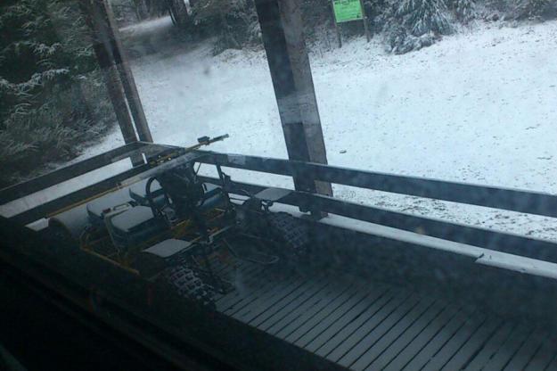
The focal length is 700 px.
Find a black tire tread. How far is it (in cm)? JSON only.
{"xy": [189, 284], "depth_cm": 464.3}
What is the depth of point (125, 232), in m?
4.998
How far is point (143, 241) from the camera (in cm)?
498.3
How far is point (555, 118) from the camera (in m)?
4.104
